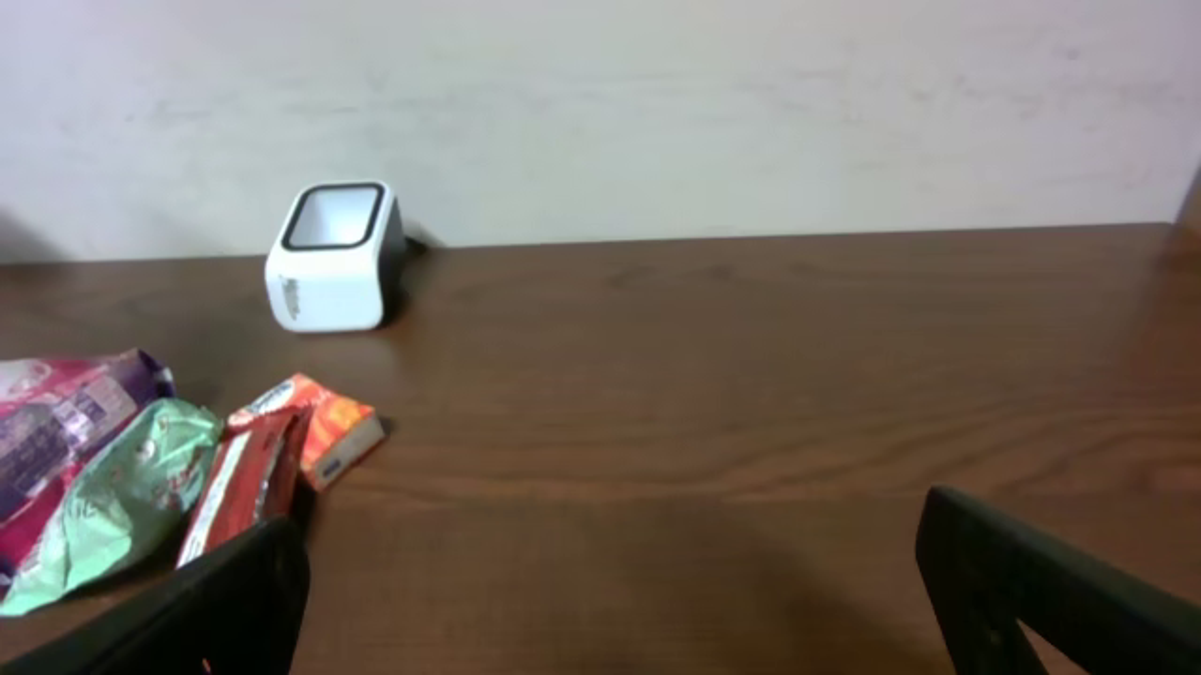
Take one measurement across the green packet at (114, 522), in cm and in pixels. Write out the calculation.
Physical size: about 4.6 cm
Edges: (71, 482), (147, 552)
Size in the image = sqrt((147 - 71)^2 + (552 - 482)^2) = 103 px
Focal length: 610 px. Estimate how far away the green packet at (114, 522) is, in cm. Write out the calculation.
Distance from the camera = focal length * physical size / size in the image = 610 * 4.6 / 103 = 27.2 cm
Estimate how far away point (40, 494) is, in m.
0.29
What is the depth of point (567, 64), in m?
0.53
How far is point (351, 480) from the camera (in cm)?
34.2
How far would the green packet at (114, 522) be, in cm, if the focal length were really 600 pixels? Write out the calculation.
Distance from the camera = focal length * physical size / size in the image = 600 * 4.6 / 103 = 26.8 cm
